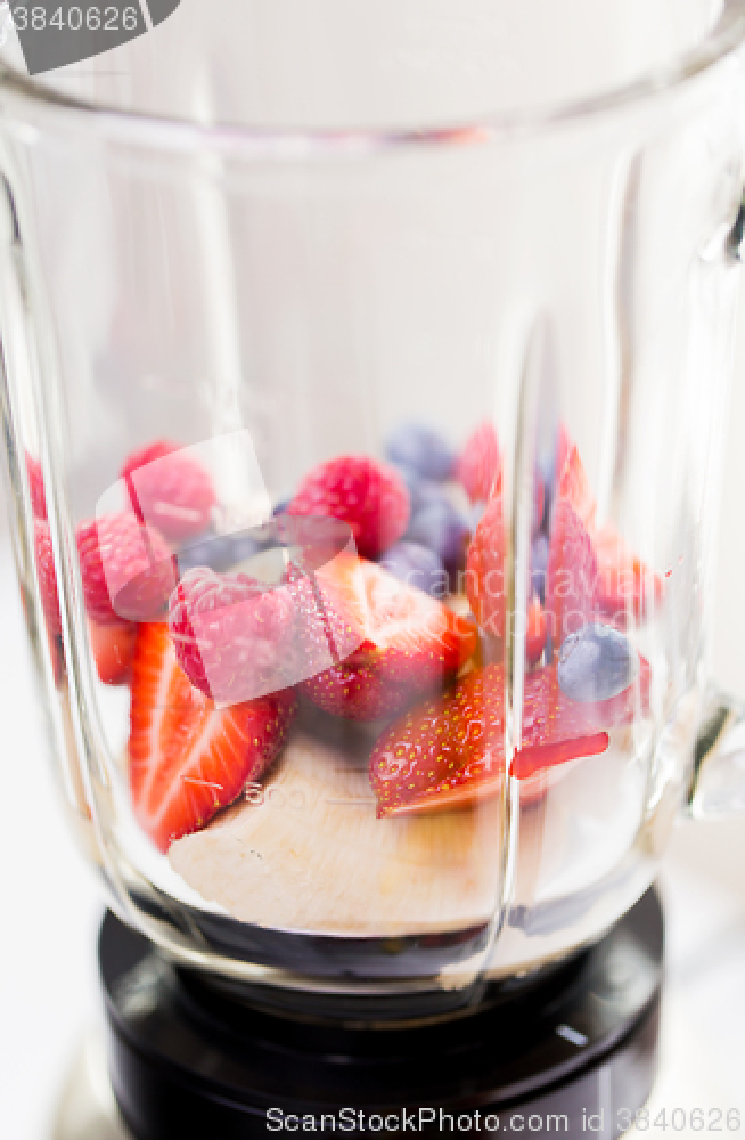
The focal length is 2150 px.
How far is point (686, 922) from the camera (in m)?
0.423
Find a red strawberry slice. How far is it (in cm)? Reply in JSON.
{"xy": [475, 739], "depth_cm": 31.5}
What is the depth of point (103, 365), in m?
0.312
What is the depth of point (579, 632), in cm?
31.4
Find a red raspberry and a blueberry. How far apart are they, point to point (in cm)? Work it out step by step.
Red raspberry: pixel (231, 634), depth ≈ 31.3 cm
Blueberry: pixel (219, 552), depth ≈ 32.9 cm
Offset across the image ≈ 1.2 cm
Depth offset = 32.9 − 31.3 = 1.6 cm
Distance = √(offset across the image² + depth offset²) = √(1.2² + 1.6²) = 2.0 cm
